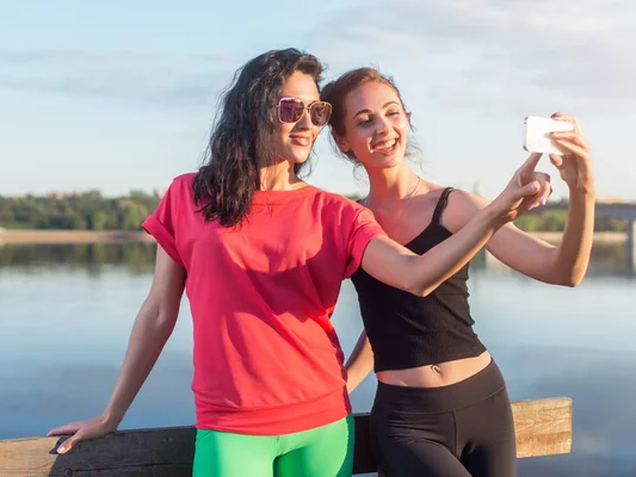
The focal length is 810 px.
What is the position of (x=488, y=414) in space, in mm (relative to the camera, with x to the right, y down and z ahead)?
(532, 549, 2521)

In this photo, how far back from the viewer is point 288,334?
2.23 meters

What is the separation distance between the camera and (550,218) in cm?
6349

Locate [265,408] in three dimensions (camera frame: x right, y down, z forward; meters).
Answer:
(-0.14, 0.46, 2.20)

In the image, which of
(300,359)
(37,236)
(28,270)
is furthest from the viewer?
(37,236)

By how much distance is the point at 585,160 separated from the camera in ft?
6.62

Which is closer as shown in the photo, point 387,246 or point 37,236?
point 387,246

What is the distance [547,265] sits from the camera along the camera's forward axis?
242cm

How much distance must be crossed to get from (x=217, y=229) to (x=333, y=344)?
1.56 ft

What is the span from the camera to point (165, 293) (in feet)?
7.86

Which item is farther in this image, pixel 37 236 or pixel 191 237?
pixel 37 236

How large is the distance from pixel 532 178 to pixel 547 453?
1.30m

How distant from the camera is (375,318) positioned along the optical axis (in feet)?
8.41

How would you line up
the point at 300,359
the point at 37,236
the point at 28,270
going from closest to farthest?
the point at 300,359 < the point at 28,270 < the point at 37,236

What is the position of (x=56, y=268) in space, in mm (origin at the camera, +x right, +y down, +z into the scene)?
(-12425, 1446, 38447)

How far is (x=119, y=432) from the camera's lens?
239 cm

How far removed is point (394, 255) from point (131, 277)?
105 feet

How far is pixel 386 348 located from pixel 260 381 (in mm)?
504

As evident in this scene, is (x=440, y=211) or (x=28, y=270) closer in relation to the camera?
(x=440, y=211)

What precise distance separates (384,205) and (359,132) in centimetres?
27

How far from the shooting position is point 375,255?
2.27m

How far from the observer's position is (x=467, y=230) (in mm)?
2119

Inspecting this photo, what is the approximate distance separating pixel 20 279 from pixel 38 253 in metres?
24.4
